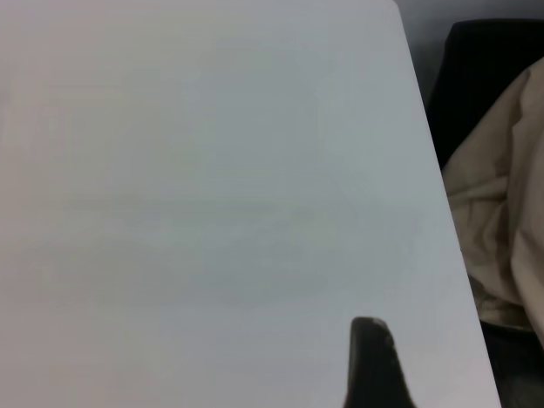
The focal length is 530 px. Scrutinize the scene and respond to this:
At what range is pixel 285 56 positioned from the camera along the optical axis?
2.164 feet

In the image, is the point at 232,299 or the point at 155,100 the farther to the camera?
the point at 155,100

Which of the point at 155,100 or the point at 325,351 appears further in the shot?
the point at 155,100

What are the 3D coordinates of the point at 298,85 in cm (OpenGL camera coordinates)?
(3.2, 14.2, -63.7)

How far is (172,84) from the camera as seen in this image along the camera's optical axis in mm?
616

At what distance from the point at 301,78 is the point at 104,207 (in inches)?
11.04

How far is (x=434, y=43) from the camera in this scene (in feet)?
3.022

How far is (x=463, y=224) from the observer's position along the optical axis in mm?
791

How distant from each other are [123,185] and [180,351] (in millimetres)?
182

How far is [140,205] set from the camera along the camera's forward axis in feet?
1.731

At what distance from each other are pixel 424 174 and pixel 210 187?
23.4 cm

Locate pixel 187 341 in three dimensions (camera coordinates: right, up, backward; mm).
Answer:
(-74, -120, -461)

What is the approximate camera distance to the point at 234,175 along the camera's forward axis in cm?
55.8

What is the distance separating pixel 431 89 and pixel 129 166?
648 mm

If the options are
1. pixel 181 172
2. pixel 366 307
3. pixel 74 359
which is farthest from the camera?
pixel 181 172

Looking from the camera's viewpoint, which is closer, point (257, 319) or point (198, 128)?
point (257, 319)

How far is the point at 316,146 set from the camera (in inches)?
23.22

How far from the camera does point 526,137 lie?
0.721 meters

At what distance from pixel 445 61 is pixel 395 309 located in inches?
20.50

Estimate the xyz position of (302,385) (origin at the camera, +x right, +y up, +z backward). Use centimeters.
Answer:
(2.6, -15.5, -45.2)

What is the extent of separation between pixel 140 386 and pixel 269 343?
114 millimetres

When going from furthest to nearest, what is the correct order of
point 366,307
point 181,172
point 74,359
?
point 181,172 → point 366,307 → point 74,359

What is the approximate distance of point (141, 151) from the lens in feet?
1.842
